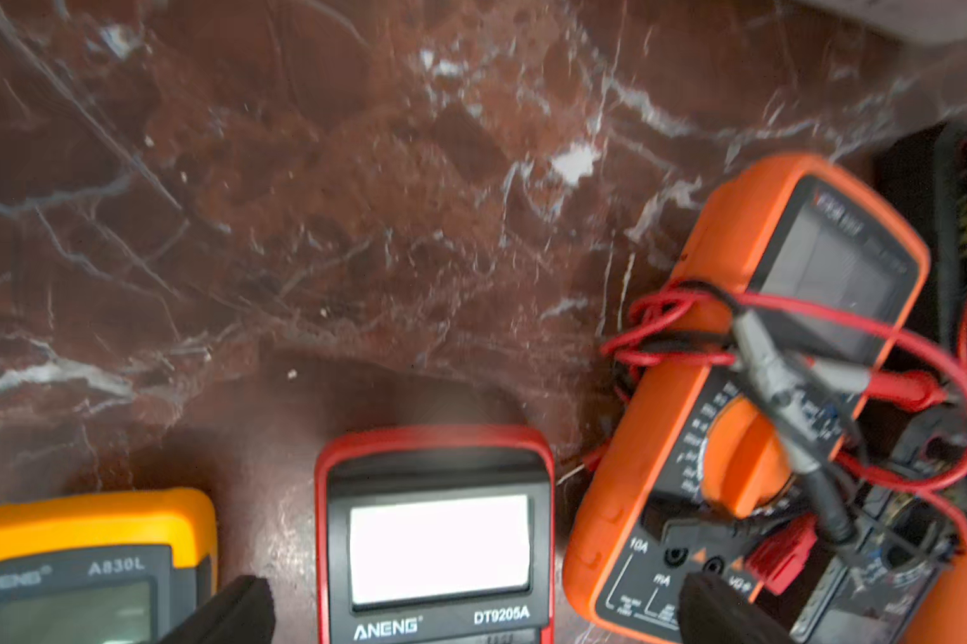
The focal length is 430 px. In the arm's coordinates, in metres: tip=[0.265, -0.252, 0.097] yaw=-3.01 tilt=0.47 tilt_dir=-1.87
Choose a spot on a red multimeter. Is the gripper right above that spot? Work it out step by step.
Red multimeter: pixel (433, 498)
Where the gripper would land: (443, 504)
Offset right in the picture ≈ -0.004 m
Offset up in the picture ≈ 0.003 m
Picture right, in the arm's axes = (cos(yaw), sin(yaw)) = (cos(-3.01), sin(-3.01)) = (-0.991, -0.131)
Picture up, in the arm's axes = (-sin(yaw), cos(yaw)) = (0.131, -0.991)
Move = offset right × picture right + offset up × picture up = -0.004 × (-0.991, -0.131) + 0.003 × (0.131, -0.991) = (0.004, -0.002) m
Goal = tip + move = (0.265, -0.252) + (0.004, -0.002) = (0.269, -0.254) m
Length of the move = √(0.004² + (-0.002)²) = 0.004 m
Lined up (within 0.02 m)? 0.004 < 0.02, so yes
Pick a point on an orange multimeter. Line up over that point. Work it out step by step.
Orange multimeter: pixel (796, 232)
Where the gripper would land: (443, 504)
Offset right in the picture ≈ 0.115 m
Offset up in the picture ≈ 0.086 m
Picture right, in the arm's axes = (cos(yaw), sin(yaw)) = (cos(-3.01), sin(-3.01)) = (-0.991, -0.131)
Picture up, in the arm's axes = (-sin(yaw), cos(yaw)) = (0.131, -0.991)
Move = offset right × picture right + offset up × picture up = 0.115 × (-0.991, -0.131) + 0.086 × (0.131, -0.991) = (-0.103, -0.100) m
Goal = tip + move = (0.265, -0.252) + (-0.103, -0.100) = (0.162, -0.352) m
Length of the move = √((-0.103)² + (-0.100)²) = 0.144 m
Lined up to begin with (within 0.02 m)? 0.144 ≥ 0.02, so no
